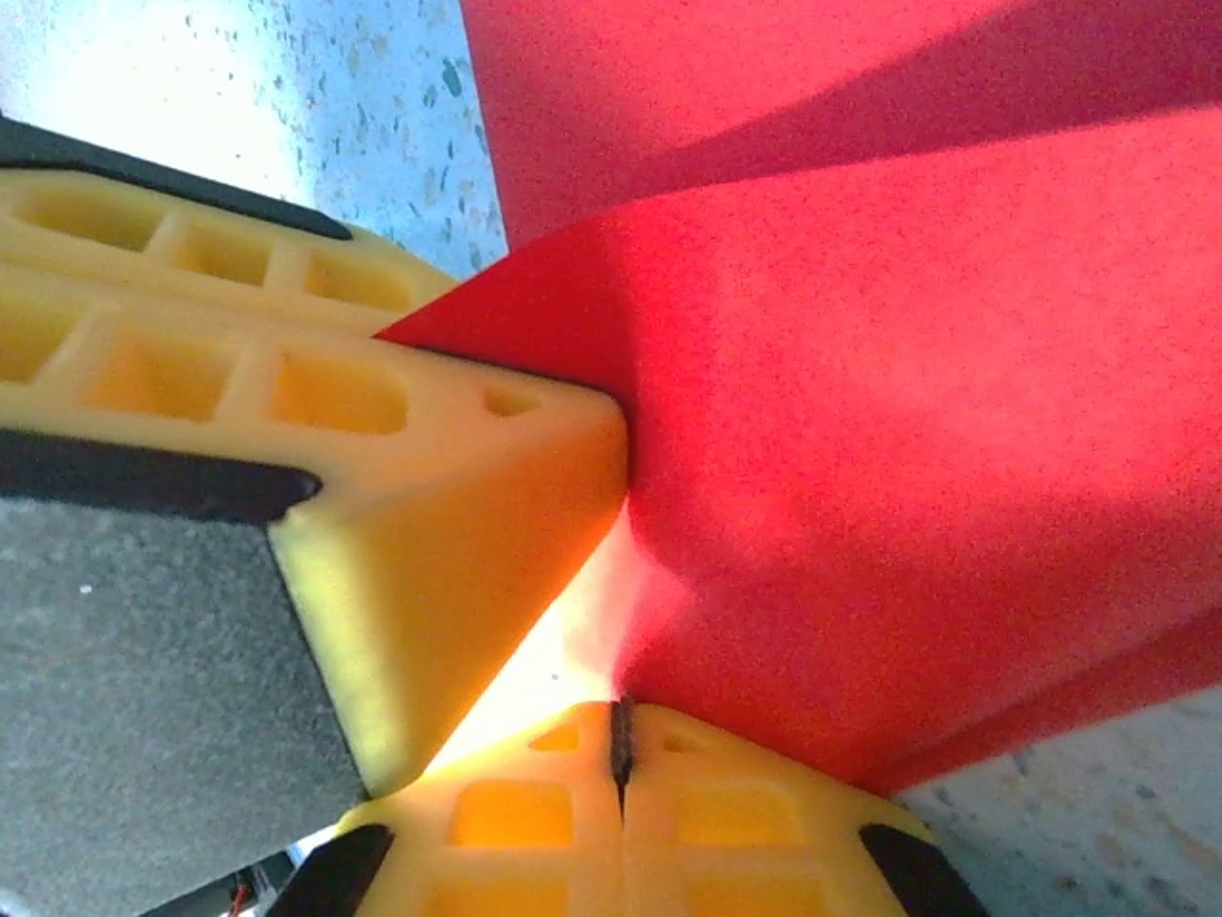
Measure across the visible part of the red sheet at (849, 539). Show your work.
Physical span: about 5.4 cm
Edges: (795, 172), (887, 789)
Span in the image = sqrt((887 - 795)^2 + (789 - 172)^2) = 624 px
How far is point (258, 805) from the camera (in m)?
0.061
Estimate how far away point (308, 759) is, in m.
0.059
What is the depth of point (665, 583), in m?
0.083
